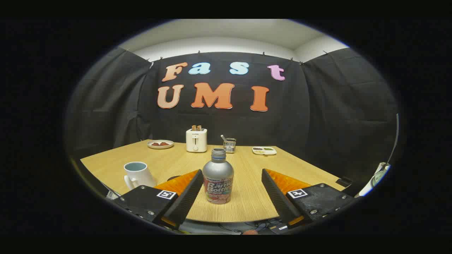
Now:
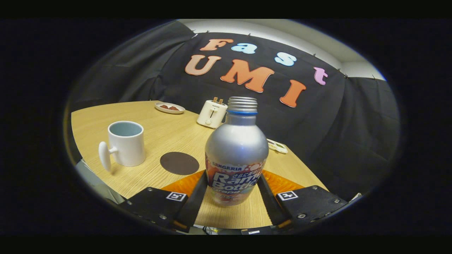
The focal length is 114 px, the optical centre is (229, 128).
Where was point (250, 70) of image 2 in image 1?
[212, 90]
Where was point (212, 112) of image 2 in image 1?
[195, 139]
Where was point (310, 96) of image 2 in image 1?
[276, 94]
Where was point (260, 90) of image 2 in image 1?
[230, 106]
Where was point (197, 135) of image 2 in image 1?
[190, 160]
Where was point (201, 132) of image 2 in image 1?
[192, 157]
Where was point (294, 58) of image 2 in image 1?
[247, 64]
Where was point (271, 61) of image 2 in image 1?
[227, 74]
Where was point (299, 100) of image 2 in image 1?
[268, 102]
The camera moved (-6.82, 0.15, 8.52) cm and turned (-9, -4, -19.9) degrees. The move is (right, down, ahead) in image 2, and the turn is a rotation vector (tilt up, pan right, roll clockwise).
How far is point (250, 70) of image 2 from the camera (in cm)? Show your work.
In image 1: (212, 90)
Lens distortion: too large to triangulate
Estimated depth ≈ 77.5 cm
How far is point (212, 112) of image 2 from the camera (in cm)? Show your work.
In image 1: (195, 139)
Lens distortion: small
With the camera's turn undone = (195, 139) rotated by (9, 4, 19.9) degrees = (205, 111)
Shift in x = 205 − 212 = -7 px, too small to triangulate
Estimated depth ≈ 59.3 cm
